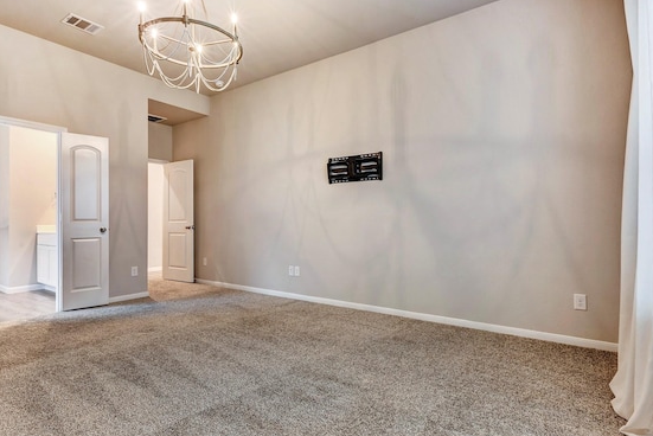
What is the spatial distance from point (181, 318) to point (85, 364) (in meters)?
1.26

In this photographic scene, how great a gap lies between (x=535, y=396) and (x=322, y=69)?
3.97 meters

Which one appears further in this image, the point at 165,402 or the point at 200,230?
the point at 200,230

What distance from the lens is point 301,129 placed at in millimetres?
4755

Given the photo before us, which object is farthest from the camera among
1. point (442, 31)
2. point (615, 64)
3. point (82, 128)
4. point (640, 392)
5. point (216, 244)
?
point (216, 244)

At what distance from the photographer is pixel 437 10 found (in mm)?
3481

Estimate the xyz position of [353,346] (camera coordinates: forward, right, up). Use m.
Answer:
(3.03, 0.22, -1.06)

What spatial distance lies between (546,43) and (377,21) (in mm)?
1556

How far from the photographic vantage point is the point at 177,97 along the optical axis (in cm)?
537

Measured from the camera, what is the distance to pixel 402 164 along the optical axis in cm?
393

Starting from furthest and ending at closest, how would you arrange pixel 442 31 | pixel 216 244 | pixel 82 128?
pixel 216 244 > pixel 82 128 > pixel 442 31

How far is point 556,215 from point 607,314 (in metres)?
0.85

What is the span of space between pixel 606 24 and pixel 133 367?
4.43 metres

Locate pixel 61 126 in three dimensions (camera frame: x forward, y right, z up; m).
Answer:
(4.15, -3.07, 1.06)

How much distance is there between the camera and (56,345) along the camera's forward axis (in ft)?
9.82

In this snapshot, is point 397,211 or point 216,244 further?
point 216,244

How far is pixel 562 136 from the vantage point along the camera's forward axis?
122 inches

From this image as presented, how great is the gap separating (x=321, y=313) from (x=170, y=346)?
1656mm

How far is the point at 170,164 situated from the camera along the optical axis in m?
6.24

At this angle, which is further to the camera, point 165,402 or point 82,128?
point 82,128

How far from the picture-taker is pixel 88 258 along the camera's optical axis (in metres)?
4.33

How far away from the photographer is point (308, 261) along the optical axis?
4.71 m

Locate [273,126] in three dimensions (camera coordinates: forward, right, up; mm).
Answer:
(5035, -744, 1273)
